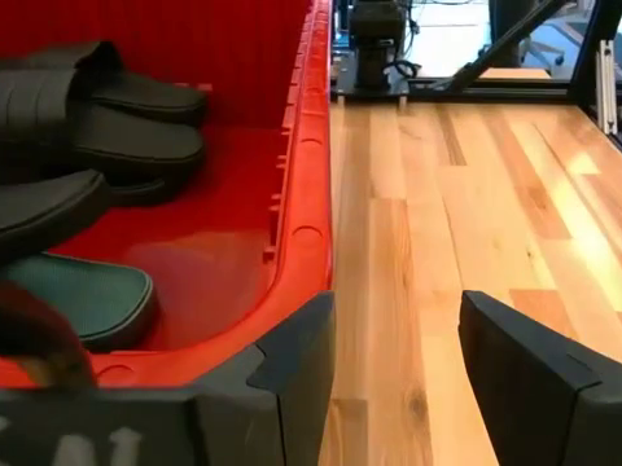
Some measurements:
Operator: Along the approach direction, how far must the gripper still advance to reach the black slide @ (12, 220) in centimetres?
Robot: Around 15.9 cm forward.
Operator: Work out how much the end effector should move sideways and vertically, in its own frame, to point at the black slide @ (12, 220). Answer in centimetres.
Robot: Move 23.7 cm to the left and 2.6 cm down.
